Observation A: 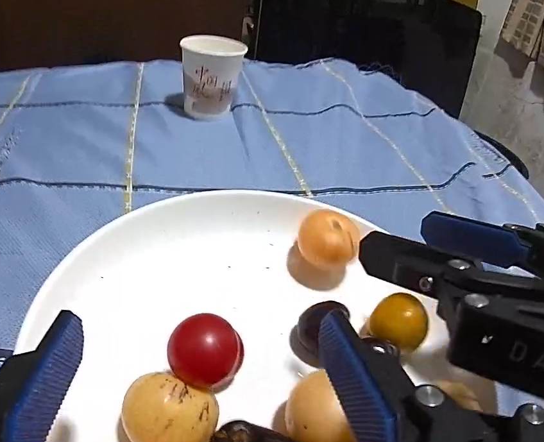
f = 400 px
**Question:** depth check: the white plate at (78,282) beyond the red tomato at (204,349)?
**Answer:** Yes

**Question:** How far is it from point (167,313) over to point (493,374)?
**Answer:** 17.6 centimeters

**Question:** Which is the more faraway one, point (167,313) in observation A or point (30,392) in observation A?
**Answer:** Point (167,313) in observation A

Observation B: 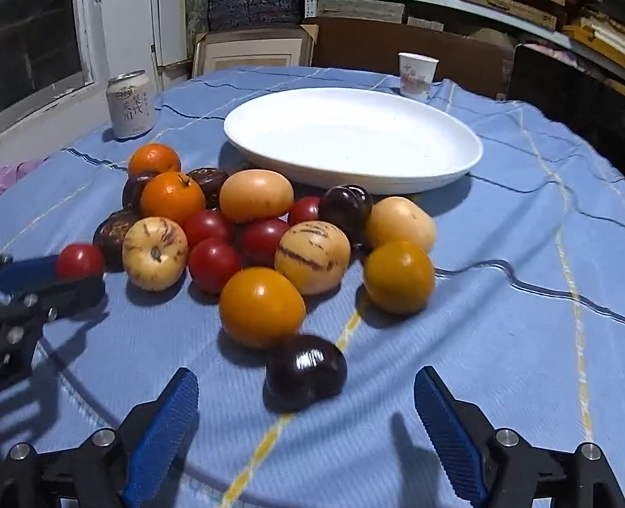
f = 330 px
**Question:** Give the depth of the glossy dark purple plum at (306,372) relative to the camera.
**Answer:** 11.8 centimeters

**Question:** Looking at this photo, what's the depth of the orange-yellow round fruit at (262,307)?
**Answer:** 13.4 centimeters

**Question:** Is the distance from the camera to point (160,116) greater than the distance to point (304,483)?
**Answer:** Yes

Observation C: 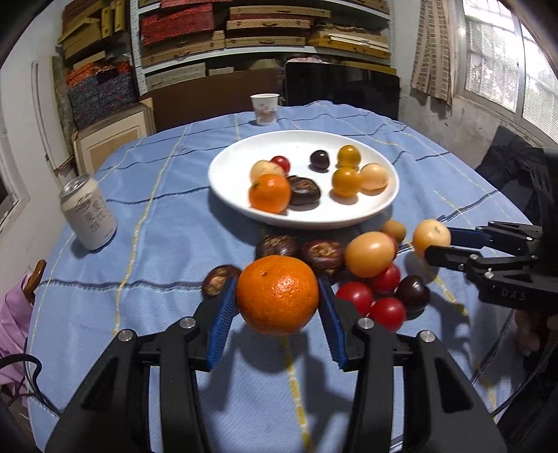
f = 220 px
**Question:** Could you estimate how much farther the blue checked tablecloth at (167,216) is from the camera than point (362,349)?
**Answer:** 19.1 centimeters

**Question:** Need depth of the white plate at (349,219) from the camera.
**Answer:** 18.7 centimeters

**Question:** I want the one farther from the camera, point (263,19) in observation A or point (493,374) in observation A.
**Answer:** Point (263,19) in observation A

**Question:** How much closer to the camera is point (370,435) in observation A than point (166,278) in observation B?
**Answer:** 8.3 centimeters

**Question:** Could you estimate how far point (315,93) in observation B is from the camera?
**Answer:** 39.3 centimeters

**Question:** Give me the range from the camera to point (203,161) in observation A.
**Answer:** 36.5 centimeters

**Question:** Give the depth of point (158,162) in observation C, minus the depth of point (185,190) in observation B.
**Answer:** 19.3 centimeters

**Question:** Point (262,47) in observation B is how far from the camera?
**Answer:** 131.9 centimeters

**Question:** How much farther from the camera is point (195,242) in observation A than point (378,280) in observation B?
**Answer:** 9.3 centimeters

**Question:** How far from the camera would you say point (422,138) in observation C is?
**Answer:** 44.7 centimeters

